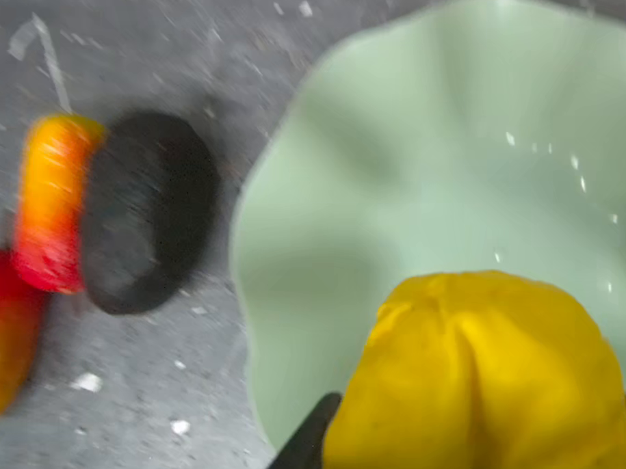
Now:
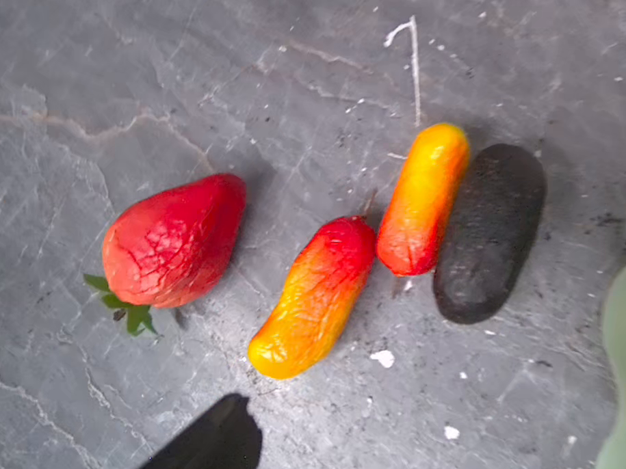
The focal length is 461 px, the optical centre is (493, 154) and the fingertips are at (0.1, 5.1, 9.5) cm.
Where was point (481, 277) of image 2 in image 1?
[120, 258]
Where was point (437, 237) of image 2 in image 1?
[78, 235]
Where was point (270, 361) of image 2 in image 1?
out of view
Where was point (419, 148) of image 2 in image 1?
[32, 151]
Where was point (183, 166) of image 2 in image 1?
out of view
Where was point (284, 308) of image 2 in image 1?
out of view
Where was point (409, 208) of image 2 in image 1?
[34, 217]
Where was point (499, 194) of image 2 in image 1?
[114, 165]
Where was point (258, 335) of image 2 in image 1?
out of view
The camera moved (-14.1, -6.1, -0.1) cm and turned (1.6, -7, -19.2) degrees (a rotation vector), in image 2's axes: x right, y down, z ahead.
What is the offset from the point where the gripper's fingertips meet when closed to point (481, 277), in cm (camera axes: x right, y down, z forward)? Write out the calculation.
In image 1: (120, 258)
Lens distortion: small
Corrected for the turn = (120, 258) rotated by (-1.6, 7, 19.2) degrees = (190, 153)
Disparity in x = 190 − 481 = -291 px
Pixels from centre = 190 − 493 = -303 px
Depth = (focal length × move right − pixels from centre × move ahead) / disparity = (461 × (-14.1) − (-303) × (-0.1)) / (-291) = (-6500.1 − 30.3) / (-291) = -6530.4 / (-291) = 22.4 cm
Right of the camera ≈ -0.6 cm
Down from the camera ≈ 5.6 cm
From the fingertips = (right, down, depth) − fingertips = (-0.6, 5.6, 22.4) − (0.1, 5.1, 9.5) = (-0.7, 0.5, 12.9) cm
Between the fingers? no
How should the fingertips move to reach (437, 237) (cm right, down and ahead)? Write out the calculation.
In image 1: (78, 235)
Lens distortion: small
Corrected for the turn = (78, 235) rotated by (-1.6, 7, 19.2) degrees = (164, 120)
Disparity in x = 164 − 437 = -273 px
Pixels from centre = 164 − 493 = -329 px
Depth = (focal length × move right − pixels from centre × move ahead) / disparity = (461 × (-14.1) − (-329) × (-0.1)) / (-273) = (-6500.1 − 32.9) / (-273) = -6533 / (-273) = 23.9 cm
Right of the camera ≈ -2.9 cm
Down from the camera ≈ 4.0 cm
From the fingertips = (right, down, depth) − fingertips = (-2.9, 4.0, 23.9) − (0.1, 5.1, 9.5) = (-3.0, -1.1, 14.4) cm
Between the fingers? no
